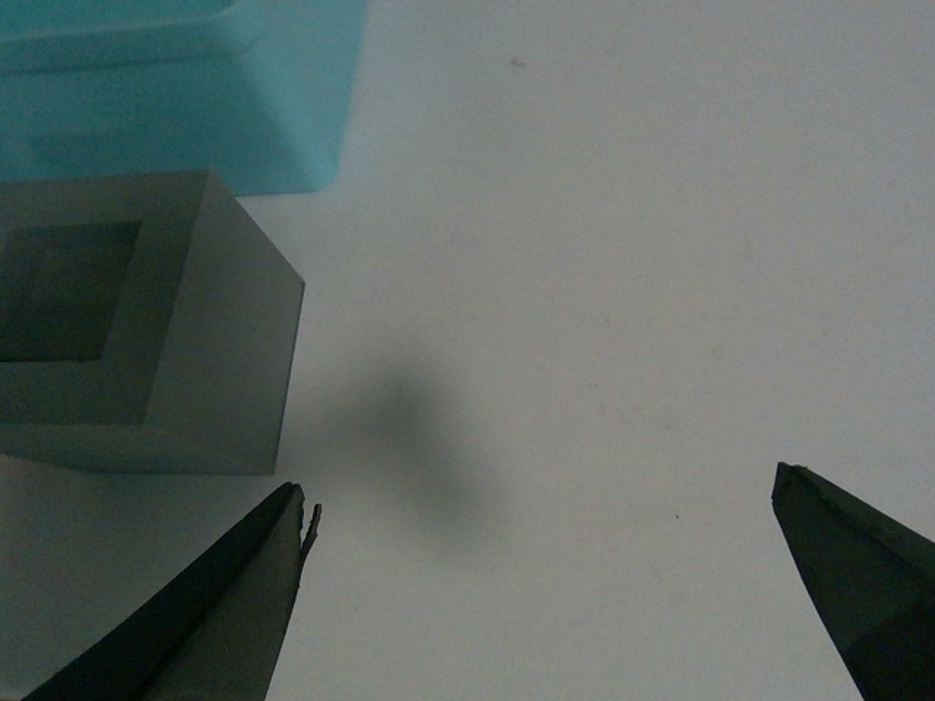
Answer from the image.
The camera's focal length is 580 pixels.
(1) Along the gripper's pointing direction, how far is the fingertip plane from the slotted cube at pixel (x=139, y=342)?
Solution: Roughly 0.080 m.
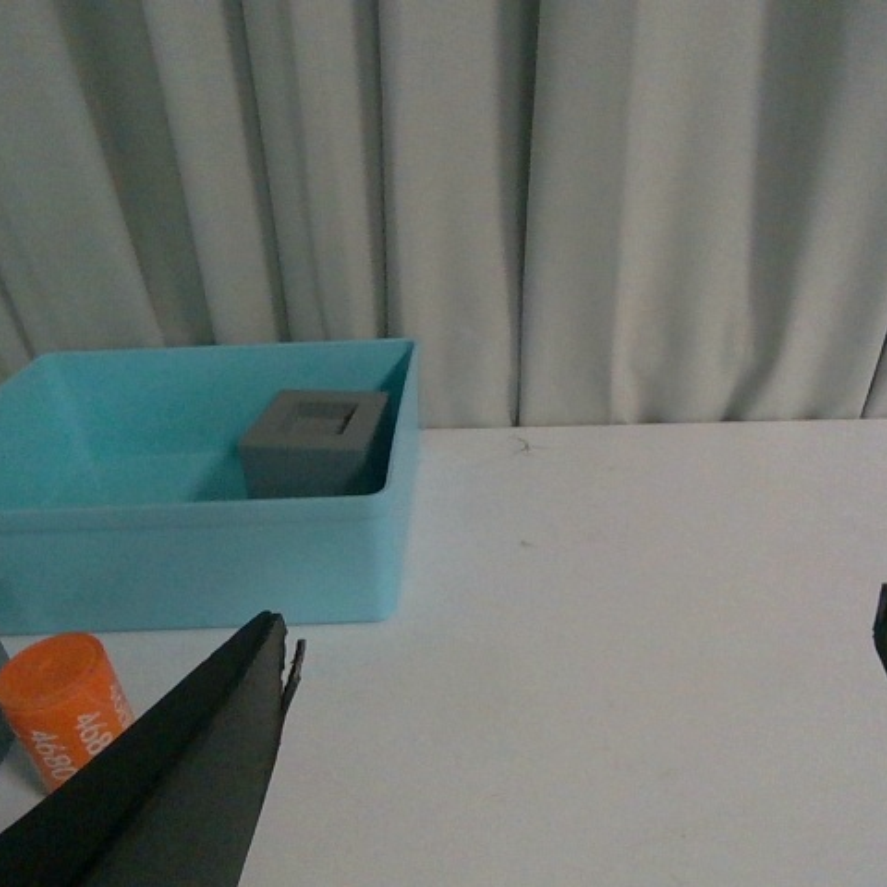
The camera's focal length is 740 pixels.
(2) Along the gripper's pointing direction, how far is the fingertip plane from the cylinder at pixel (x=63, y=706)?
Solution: Roughly 0.151 m.
